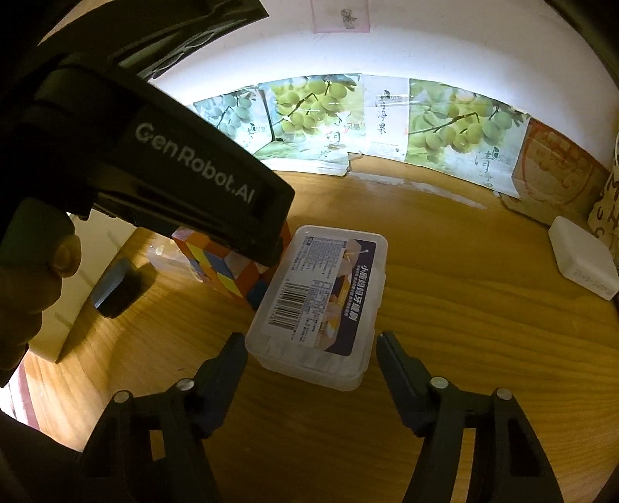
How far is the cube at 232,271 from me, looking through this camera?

12.2cm.

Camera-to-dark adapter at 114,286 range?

15.9cm.

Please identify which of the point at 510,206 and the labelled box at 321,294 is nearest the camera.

The labelled box at 321,294.

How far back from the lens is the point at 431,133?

23.5cm.

